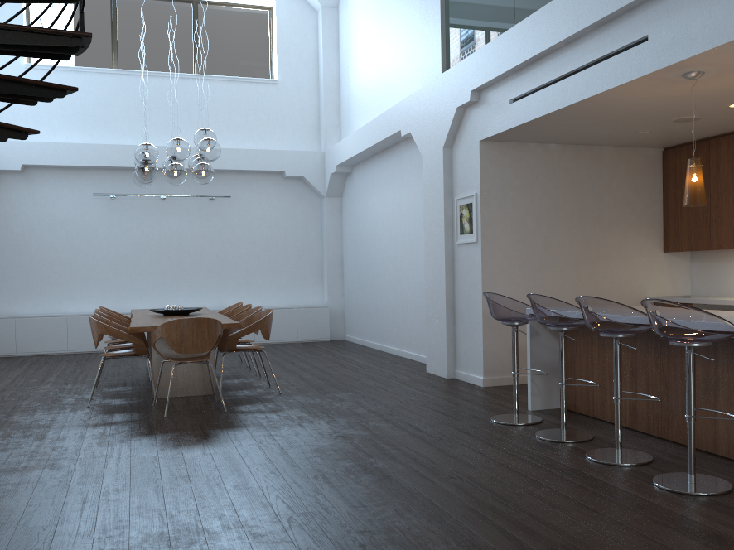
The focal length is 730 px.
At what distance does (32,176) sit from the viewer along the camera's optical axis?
11.9m

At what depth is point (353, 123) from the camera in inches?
487

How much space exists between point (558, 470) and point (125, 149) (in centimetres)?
980

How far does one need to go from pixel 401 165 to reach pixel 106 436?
19.6 ft

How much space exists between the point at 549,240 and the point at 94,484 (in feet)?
17.0

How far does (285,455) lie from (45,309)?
8578 millimetres

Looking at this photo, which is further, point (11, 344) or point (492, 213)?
point (11, 344)

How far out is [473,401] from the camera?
21.8ft

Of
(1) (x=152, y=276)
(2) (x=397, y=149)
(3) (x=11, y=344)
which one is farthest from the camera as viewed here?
(1) (x=152, y=276)

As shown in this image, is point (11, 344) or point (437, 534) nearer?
point (437, 534)

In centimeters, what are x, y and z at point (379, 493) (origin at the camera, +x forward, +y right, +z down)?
(392, 7, 117)

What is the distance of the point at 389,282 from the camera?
10.8 m

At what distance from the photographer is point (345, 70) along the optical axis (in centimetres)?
1273

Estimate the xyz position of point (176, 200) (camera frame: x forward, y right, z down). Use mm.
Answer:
(12566, -3237, -1276)

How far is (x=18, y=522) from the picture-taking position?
141 inches

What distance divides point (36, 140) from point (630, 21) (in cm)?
984

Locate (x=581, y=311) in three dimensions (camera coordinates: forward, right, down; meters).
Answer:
(4.57, 1.34, 0.23)

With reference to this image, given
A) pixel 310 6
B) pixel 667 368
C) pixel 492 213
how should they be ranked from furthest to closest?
pixel 310 6 > pixel 492 213 > pixel 667 368

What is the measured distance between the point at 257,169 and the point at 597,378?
8.32 m

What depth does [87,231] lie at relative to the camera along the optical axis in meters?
12.1

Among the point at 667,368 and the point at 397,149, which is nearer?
the point at 667,368

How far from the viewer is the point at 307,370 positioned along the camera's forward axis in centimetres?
900

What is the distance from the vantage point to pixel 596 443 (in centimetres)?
493
